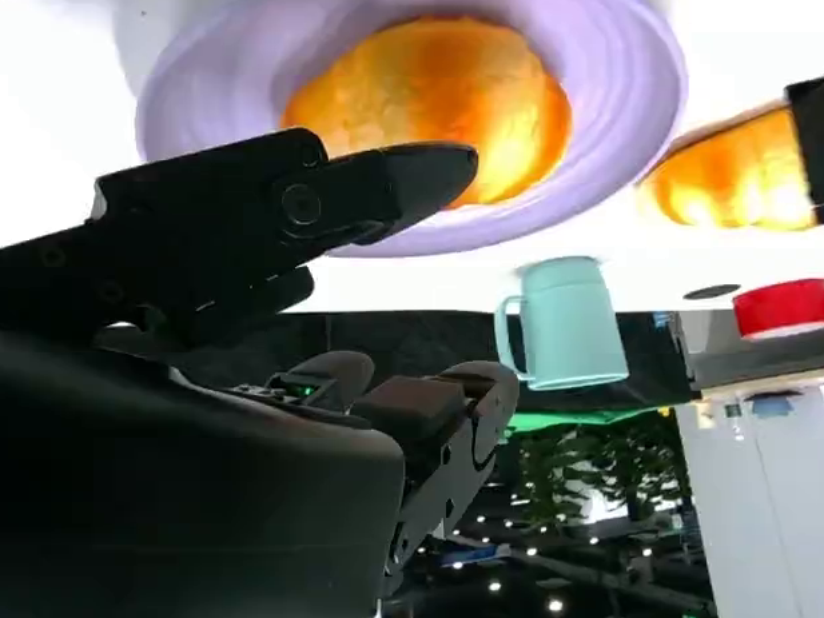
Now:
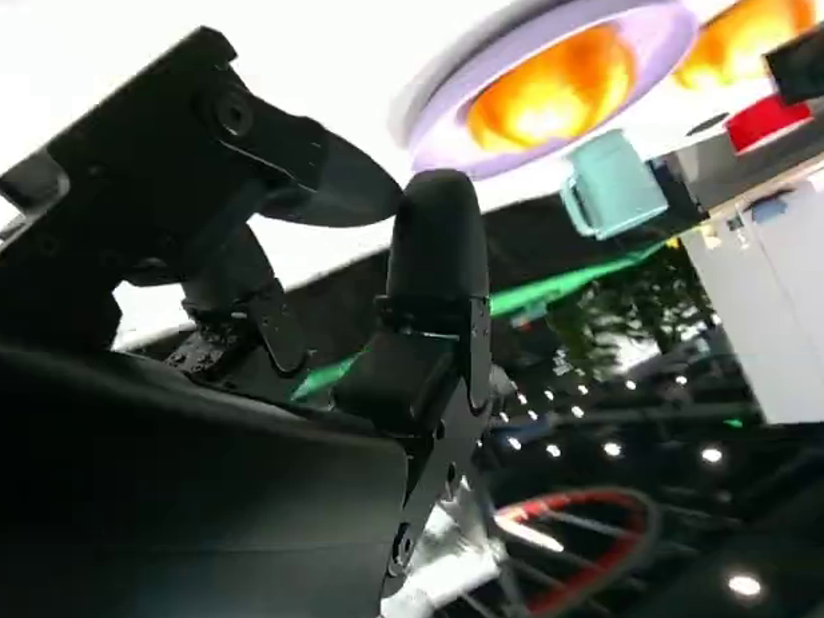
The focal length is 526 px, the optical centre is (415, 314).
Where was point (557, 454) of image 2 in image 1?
[497, 589]
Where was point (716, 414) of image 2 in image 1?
[674, 603]
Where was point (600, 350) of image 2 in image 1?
[567, 496]
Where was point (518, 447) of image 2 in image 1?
[459, 567]
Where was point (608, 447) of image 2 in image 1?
[552, 603]
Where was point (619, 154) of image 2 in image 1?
[581, 289]
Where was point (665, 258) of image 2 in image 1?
[657, 422]
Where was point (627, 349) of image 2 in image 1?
[595, 503]
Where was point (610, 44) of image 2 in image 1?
[511, 63]
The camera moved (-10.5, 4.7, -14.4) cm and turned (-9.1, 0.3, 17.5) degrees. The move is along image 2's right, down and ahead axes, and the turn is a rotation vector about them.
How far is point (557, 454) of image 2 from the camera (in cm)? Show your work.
Match in image 1: (497, 589)
Lens distortion: small
Corrected for the turn = (497, 589) rotated by (9.1, -0.3, -17.5) degrees = (551, 457)
Disparity in x = 551 - 557 = -6 px, too small to triangulate
Depth by eye ~ 486.2 cm
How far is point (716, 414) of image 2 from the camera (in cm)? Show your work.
Match in image 1: (674, 603)
Lens distortion: small
Corrected for the turn = (674, 603) rotated by (9.1, -0.3, -17.5) degrees = (714, 420)
Disparity in y = 420 - 414 = 6 px, too small to triangulate
Depth by eye ~ 446.8 cm
